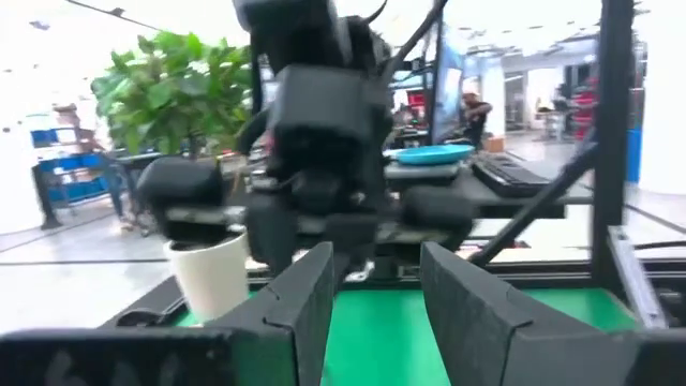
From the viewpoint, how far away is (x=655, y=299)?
49.1cm

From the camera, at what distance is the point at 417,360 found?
1.513 feet

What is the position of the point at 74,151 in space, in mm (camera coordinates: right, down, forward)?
(-4110, -672, 5194)

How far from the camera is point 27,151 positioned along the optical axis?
4897 millimetres

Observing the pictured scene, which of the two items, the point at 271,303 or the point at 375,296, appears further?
the point at 375,296

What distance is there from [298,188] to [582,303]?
551mm

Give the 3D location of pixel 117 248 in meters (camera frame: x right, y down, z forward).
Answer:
(-2.746, 0.625, 4.130)

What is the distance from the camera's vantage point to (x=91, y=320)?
257.0cm

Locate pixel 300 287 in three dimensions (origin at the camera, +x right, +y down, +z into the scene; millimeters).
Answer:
(-10, 19, 73)

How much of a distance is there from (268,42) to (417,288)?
539 millimetres

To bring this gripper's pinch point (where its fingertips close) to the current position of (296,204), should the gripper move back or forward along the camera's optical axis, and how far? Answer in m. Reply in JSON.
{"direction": "forward", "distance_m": 0.094}

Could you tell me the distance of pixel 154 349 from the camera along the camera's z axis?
0.035 meters

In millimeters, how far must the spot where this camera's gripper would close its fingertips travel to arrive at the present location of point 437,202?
108

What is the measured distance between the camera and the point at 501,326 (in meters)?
0.061

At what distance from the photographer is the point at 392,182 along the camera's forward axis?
1.025 metres

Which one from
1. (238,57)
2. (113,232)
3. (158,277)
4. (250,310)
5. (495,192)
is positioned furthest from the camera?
(113,232)

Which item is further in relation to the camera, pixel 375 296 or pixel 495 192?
pixel 495 192

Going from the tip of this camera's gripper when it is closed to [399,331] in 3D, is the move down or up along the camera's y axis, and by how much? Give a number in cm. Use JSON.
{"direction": "down", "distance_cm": 18.6}

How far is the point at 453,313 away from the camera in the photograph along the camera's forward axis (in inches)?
3.16

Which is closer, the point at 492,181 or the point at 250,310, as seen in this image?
the point at 250,310

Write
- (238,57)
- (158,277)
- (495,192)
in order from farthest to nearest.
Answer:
1. (158,277)
2. (495,192)
3. (238,57)

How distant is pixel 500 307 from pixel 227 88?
0.516 m

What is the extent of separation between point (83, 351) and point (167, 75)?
48.7 centimetres

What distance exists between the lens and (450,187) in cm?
101.9

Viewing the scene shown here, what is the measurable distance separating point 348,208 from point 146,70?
39.1 cm

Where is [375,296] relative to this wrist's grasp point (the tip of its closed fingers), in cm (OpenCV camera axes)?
(4.4, 16.3, 52.0)

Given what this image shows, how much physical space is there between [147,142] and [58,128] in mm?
6136
